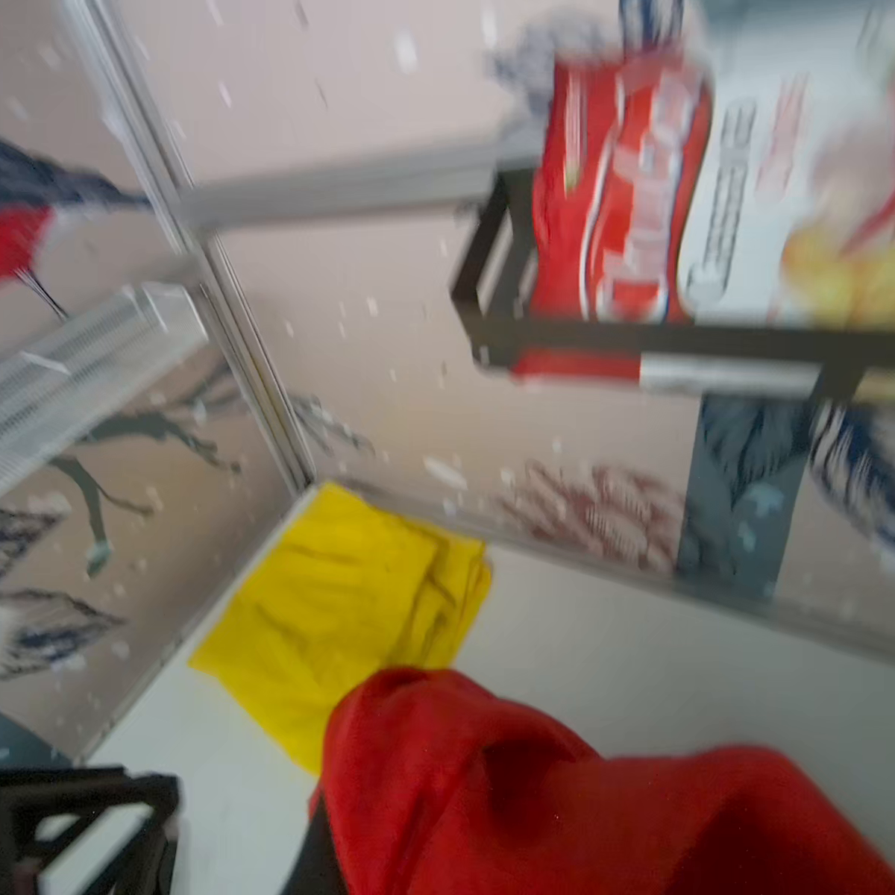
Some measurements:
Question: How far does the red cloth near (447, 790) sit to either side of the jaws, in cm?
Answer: Just about 1.0 cm to the right.

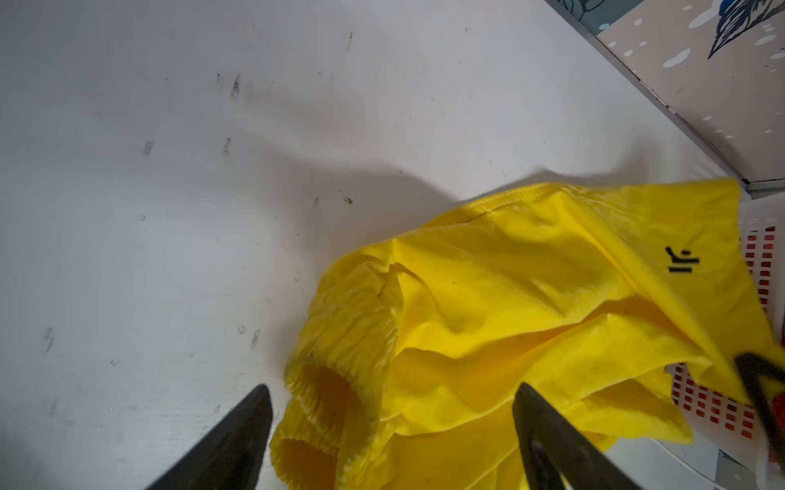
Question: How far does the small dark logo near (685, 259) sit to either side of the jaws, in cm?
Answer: Just about 31.7 cm to the right.

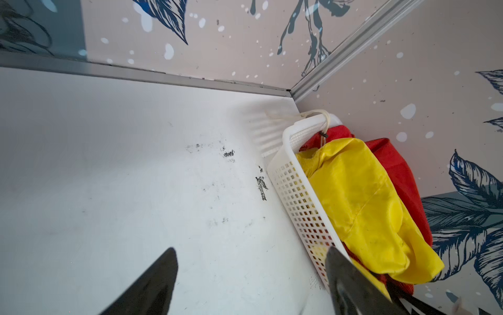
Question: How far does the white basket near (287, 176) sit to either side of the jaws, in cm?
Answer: Just about 6.8 cm to the right.

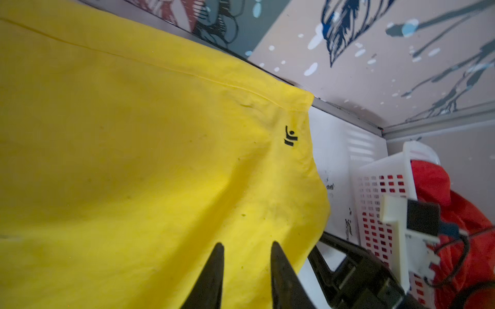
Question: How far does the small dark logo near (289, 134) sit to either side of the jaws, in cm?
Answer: Just about 7.0 cm to the right.

